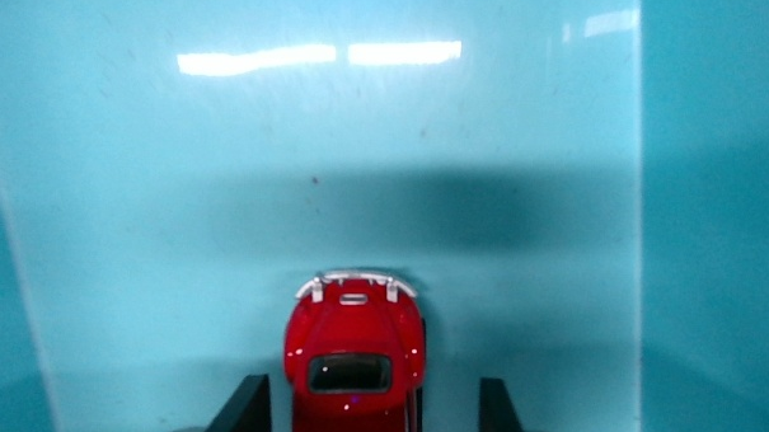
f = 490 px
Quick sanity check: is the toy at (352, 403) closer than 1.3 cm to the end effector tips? No.
